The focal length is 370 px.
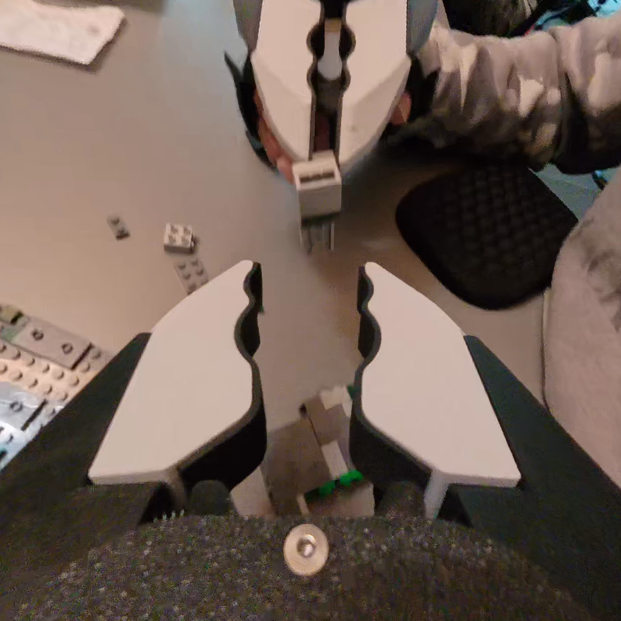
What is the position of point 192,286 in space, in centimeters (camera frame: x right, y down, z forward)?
(-7.3, -1.5, 23.0)

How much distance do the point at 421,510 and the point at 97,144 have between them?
31.3cm

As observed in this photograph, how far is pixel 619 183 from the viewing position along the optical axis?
0.844 feet

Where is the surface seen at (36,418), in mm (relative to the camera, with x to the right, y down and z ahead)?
(-130, 51, 179)

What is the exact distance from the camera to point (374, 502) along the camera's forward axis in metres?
0.20

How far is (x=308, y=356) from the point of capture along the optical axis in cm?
23.1

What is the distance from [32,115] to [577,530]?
14.42 inches

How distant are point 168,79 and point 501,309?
34.6 centimetres

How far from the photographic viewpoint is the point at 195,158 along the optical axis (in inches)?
11.26

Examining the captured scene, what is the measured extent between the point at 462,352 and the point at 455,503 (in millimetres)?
37

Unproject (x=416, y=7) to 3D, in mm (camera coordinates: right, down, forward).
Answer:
(46, -133, 156)

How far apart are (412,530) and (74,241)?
0.817ft

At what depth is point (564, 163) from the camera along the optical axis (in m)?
0.36

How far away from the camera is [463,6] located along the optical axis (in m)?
0.74

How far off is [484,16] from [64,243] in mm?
930

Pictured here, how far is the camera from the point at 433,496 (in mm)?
65

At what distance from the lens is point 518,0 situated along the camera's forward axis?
0.76 meters

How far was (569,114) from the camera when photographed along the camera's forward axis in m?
0.32
